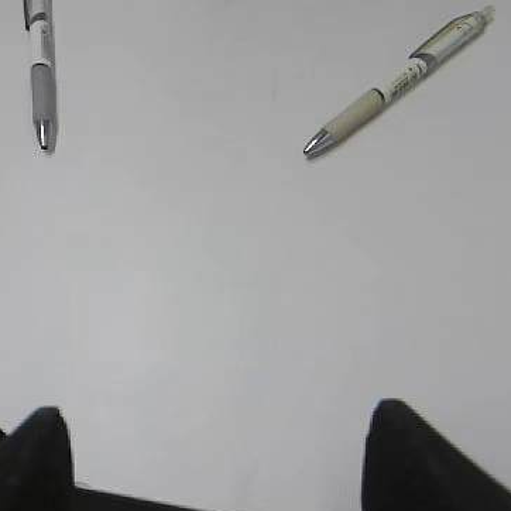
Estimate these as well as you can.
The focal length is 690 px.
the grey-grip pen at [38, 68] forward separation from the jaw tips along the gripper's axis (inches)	12.7
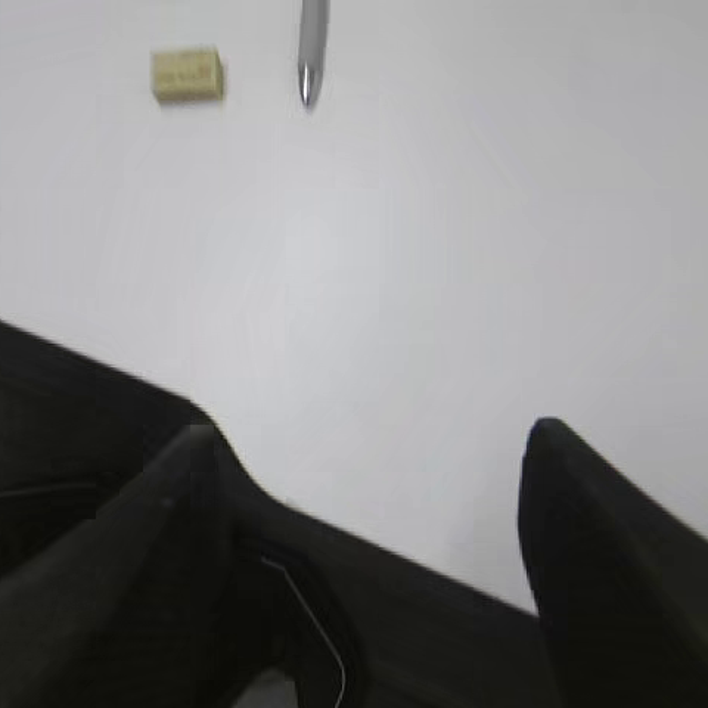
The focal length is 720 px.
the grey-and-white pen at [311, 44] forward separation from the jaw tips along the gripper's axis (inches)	11.0
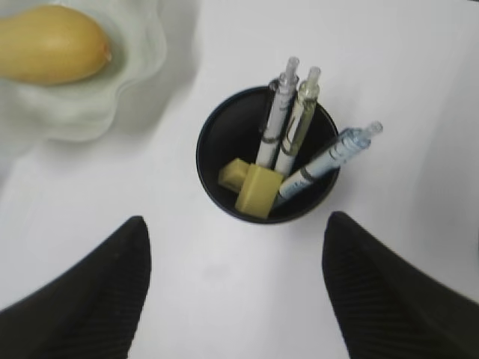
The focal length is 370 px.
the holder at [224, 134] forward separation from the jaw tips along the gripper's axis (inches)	5.2
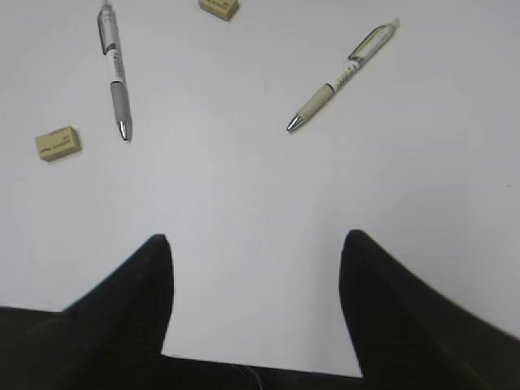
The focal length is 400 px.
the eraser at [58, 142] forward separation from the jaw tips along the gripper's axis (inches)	9.3
